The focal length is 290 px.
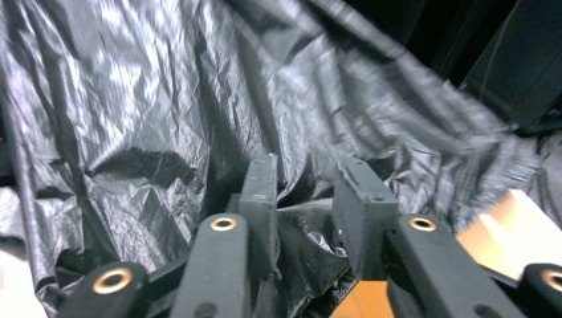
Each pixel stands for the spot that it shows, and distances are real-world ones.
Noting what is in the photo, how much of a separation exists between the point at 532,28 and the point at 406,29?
0.535 m

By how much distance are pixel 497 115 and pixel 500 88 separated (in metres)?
0.168

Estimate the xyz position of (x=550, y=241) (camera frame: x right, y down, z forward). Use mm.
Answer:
(112, 35, 119)

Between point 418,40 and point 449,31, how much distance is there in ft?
0.532

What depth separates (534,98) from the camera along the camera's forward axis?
143.9cm

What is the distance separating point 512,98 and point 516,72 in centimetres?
14.6

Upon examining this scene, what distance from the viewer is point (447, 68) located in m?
1.572

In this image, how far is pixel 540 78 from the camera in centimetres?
138.5

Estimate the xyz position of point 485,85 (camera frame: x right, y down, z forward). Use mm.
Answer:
(1139, -406, 1585)

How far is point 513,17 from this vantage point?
1333 mm

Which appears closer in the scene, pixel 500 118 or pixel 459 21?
pixel 459 21

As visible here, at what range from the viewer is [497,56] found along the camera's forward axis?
57.55 inches

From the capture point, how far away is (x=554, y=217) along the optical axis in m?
1.234

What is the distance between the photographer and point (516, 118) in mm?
1544

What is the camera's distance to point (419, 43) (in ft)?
5.241
